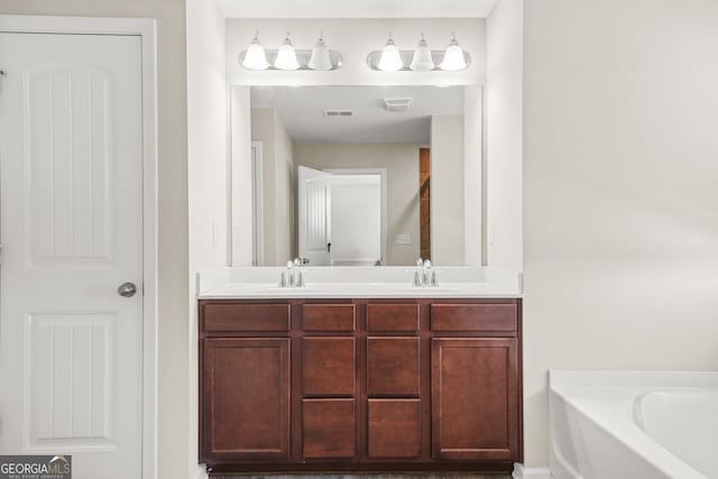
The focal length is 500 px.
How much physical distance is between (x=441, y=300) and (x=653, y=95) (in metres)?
1.39

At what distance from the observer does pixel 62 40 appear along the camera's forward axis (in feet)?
7.20

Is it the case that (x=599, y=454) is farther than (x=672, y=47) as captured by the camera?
No

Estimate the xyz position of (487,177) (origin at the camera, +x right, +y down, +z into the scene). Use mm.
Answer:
(756, -363, 2916)

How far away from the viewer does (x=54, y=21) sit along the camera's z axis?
2.19 m

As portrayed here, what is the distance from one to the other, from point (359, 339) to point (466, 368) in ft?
1.73

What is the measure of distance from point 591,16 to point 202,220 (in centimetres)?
211

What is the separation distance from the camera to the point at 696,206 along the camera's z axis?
2346mm

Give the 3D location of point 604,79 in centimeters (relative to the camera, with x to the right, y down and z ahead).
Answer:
(116, -76, 235)

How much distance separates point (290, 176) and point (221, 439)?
1511mm

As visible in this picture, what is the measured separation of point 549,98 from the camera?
7.68 ft

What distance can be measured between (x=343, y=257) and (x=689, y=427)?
6.18 feet

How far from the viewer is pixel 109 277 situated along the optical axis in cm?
221

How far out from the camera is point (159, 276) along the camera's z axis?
2227 millimetres

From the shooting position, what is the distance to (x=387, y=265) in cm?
303

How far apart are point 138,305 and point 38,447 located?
0.76 meters

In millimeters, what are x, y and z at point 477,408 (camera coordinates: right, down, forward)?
(563, 805, 2354)

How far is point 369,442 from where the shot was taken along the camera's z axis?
236cm

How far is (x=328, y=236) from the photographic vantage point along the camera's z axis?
3.03 m
